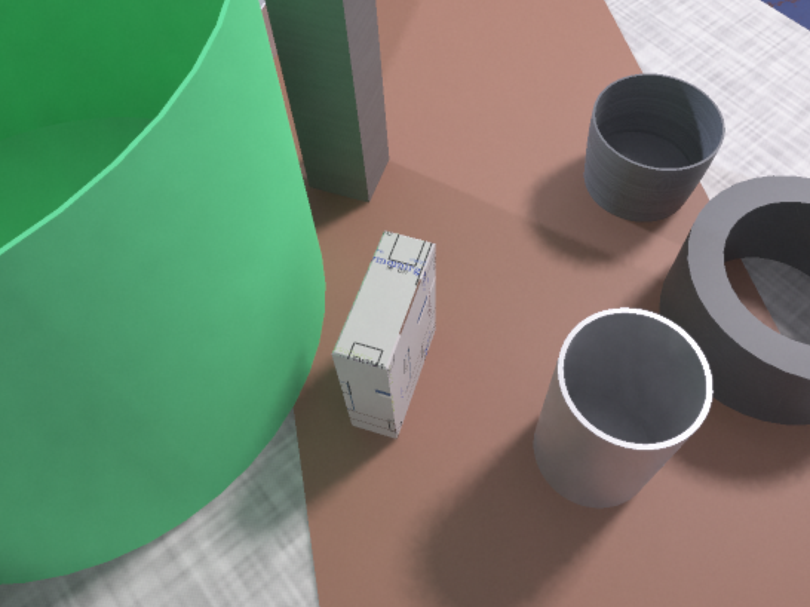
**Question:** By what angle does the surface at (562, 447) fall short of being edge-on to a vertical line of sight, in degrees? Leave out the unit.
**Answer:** 0

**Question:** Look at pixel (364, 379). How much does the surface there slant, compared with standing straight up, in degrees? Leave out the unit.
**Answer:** 0

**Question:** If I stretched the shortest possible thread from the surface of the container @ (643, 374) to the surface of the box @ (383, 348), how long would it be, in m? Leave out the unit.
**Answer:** 0.06

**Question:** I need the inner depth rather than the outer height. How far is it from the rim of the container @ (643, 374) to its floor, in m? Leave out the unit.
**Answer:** 0.08

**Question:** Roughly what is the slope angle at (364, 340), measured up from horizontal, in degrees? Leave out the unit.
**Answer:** 0

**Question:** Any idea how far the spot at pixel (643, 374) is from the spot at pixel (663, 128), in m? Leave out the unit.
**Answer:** 0.17

